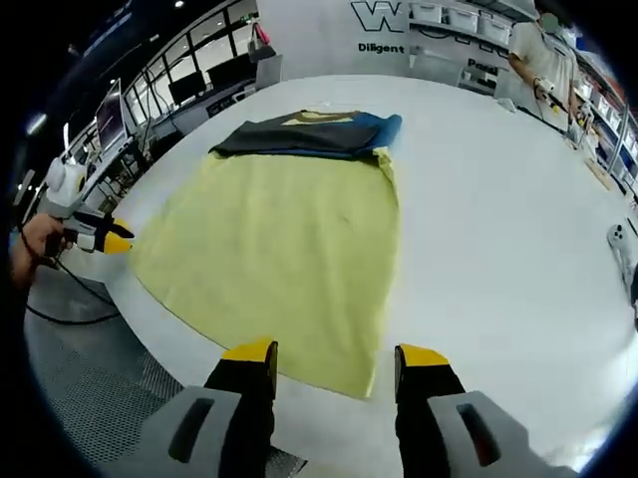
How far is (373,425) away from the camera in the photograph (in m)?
0.09

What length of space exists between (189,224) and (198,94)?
3083 millimetres

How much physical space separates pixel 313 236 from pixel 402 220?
0.08 meters

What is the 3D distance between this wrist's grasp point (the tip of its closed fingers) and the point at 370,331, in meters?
0.01

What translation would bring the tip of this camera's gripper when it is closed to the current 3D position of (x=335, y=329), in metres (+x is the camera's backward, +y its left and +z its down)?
(-0.007, 0.009, -0.002)

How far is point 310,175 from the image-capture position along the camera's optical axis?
0.24 m

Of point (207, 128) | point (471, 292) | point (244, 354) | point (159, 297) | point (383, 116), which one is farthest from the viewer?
point (207, 128)

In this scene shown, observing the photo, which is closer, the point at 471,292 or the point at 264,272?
the point at 471,292

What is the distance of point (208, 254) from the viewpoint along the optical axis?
18.7cm

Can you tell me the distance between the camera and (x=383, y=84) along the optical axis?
1.835 feet

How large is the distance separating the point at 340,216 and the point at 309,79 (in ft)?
3.25

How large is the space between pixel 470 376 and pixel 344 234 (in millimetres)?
152

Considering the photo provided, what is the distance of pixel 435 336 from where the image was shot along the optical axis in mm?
122

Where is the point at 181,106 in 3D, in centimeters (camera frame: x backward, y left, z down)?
(-171.2, 193.8, -186.9)

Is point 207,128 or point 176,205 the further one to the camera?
point 207,128

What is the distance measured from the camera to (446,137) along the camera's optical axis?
0.28m

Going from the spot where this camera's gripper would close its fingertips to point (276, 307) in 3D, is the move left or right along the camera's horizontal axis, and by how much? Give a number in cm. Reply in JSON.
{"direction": "left", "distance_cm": 5.2}

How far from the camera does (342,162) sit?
245 millimetres

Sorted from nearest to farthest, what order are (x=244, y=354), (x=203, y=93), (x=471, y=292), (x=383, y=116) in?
(x=244, y=354)
(x=471, y=292)
(x=383, y=116)
(x=203, y=93)

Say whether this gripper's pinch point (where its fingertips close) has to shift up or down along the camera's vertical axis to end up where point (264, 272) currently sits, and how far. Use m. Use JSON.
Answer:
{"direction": "up", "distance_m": 0.037}

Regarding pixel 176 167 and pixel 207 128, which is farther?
pixel 207 128

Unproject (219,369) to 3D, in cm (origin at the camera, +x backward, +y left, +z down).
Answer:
(-7.1, 4.8, 5.2)

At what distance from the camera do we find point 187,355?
129 mm

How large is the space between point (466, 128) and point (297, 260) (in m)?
0.41

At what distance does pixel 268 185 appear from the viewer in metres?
0.24

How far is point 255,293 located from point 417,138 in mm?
307

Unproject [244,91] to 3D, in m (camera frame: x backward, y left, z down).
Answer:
(-1.674, 0.952, -1.747)
